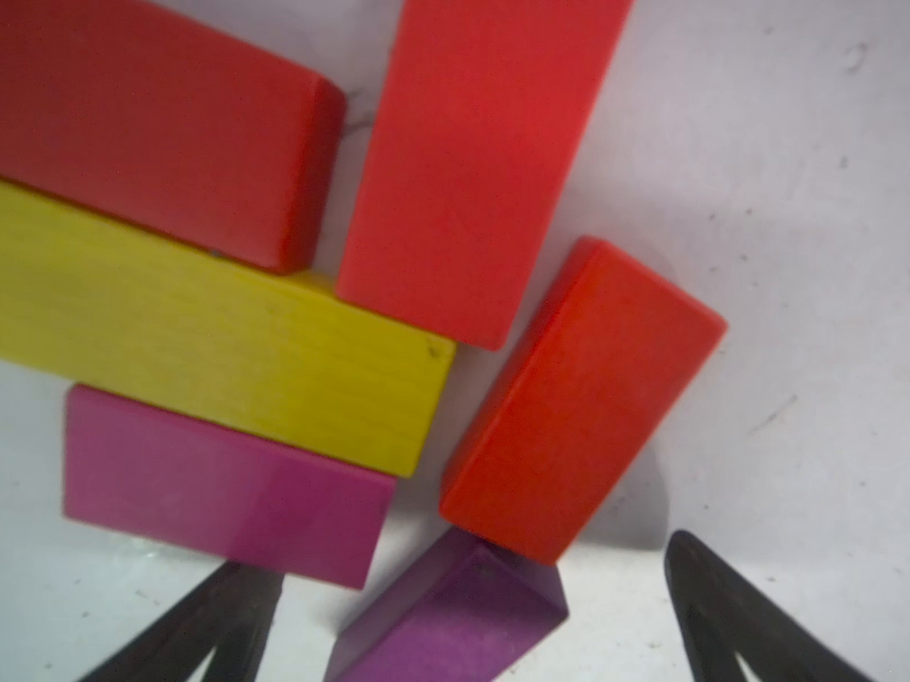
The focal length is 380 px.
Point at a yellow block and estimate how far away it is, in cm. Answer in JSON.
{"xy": [73, 294], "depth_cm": 6.2}
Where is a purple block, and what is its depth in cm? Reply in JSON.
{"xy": [167, 477], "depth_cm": 7.2}
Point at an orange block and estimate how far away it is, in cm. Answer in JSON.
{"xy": [619, 342], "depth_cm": 6.7}
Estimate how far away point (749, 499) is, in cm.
9.6
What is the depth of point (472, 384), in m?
0.084
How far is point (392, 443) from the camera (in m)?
0.071
